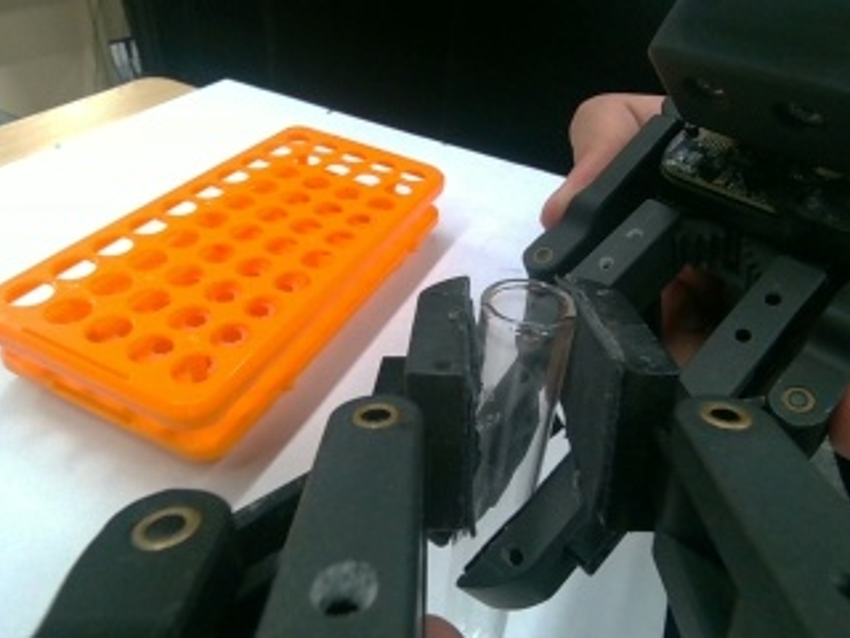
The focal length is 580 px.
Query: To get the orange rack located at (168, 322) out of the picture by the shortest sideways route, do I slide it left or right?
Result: left
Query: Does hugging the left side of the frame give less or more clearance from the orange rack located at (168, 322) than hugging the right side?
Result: less
